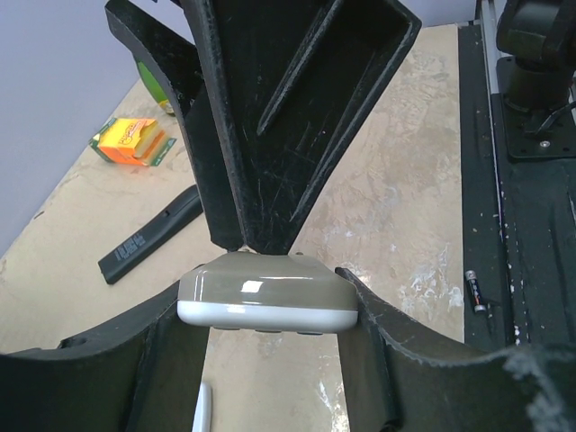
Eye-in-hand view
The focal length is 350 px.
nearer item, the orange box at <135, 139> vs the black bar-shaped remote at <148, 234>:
The black bar-shaped remote
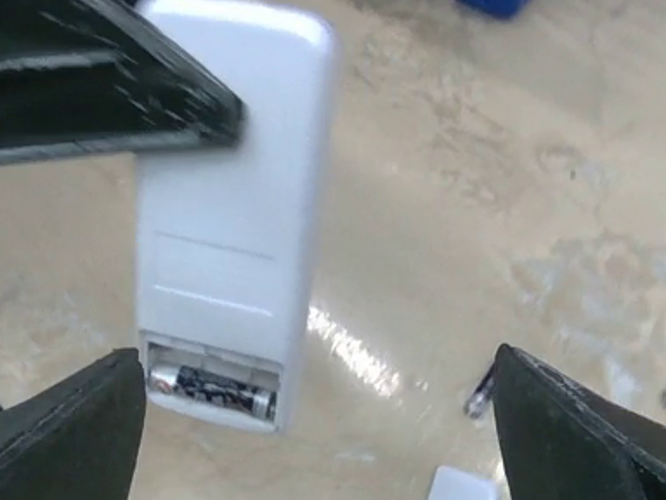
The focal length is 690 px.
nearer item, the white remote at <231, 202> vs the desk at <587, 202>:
The white remote
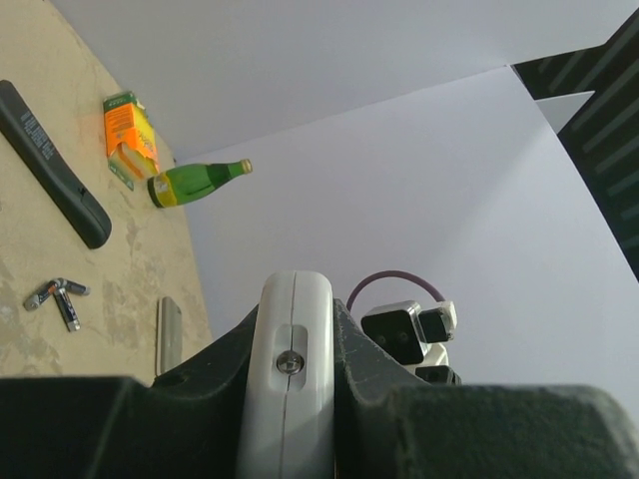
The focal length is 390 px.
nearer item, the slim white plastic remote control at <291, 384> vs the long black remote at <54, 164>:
The slim white plastic remote control
